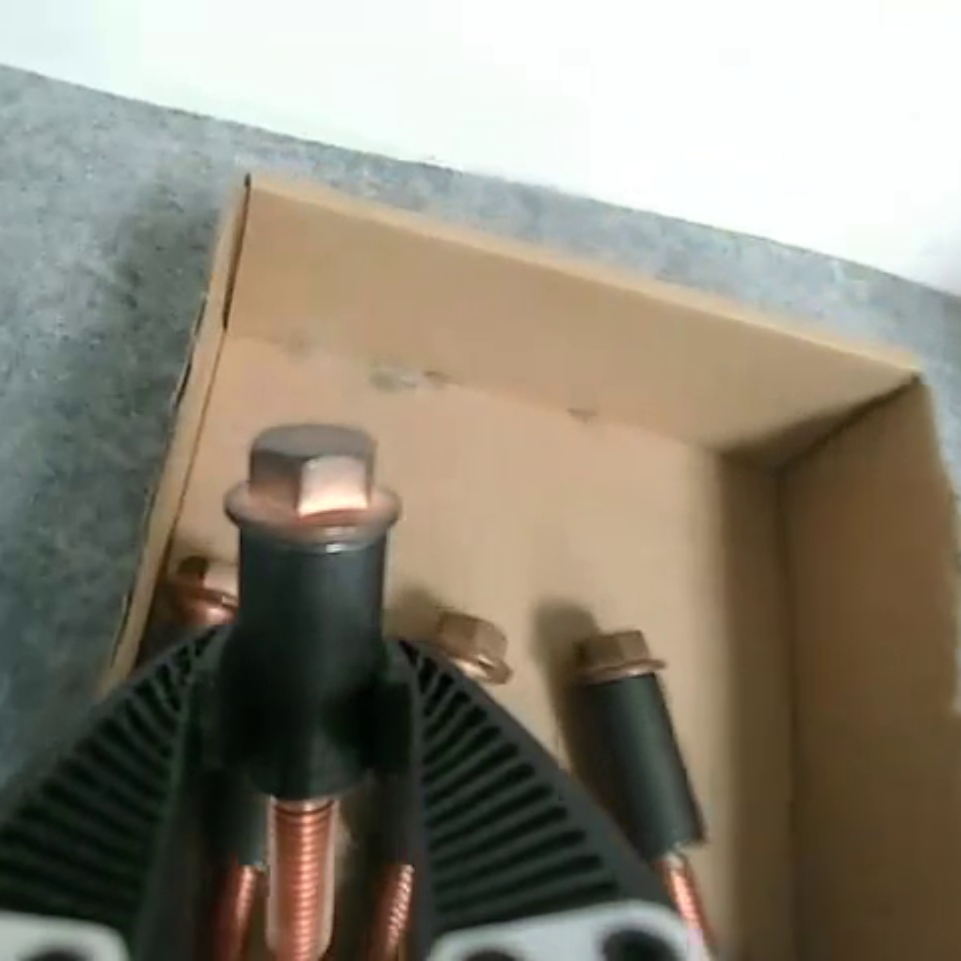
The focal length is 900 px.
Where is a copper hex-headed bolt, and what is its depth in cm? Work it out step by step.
Location: (465, 639)
Edges: (436, 627), (508, 663)
Apparent size = sqrt((508 - 436)^2 + (663 - 627)^2) = 80 px
True size: about 1.8 cm
Depth = focal length * true size / apparent size = 900 * 1.8 / 80 = 20.2 cm
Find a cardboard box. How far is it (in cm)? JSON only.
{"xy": [617, 449], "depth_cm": 25.0}
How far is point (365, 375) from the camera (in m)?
0.244
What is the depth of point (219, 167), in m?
0.257
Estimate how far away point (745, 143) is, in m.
0.245
